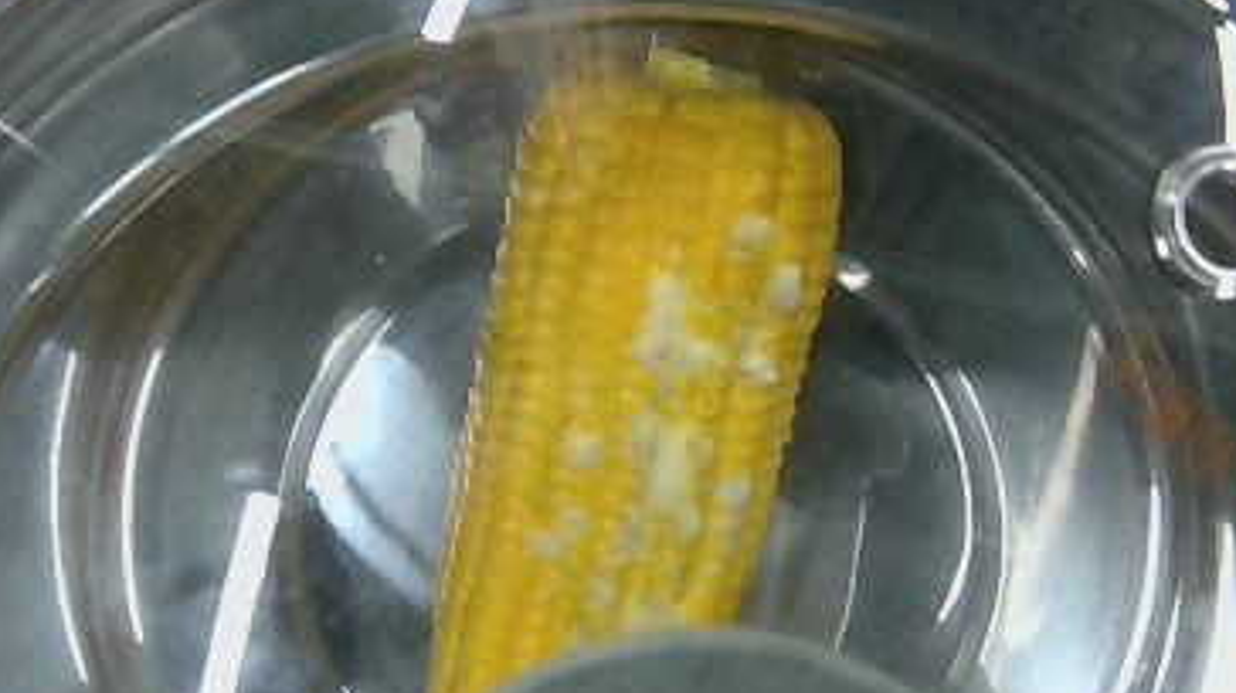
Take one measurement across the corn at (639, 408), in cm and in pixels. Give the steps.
True span: about 4.8 cm
Endpoints: (477, 376), (787, 438)
Span in the image = sqrt((787 - 477)^2 + (438 - 376)^2) = 316 px
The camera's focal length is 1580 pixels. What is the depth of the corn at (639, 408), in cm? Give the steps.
Distance from the camera = focal length * true span / span in the image = 1580 * 4.8 / 316 = 24.0 cm
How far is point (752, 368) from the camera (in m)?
0.23
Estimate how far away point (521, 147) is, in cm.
24.5
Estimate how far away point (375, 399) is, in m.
0.29
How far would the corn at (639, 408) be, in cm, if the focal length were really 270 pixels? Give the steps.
Distance from the camera = focal length * true span / span in the image = 270 * 4.8 / 316 = 4.1 cm
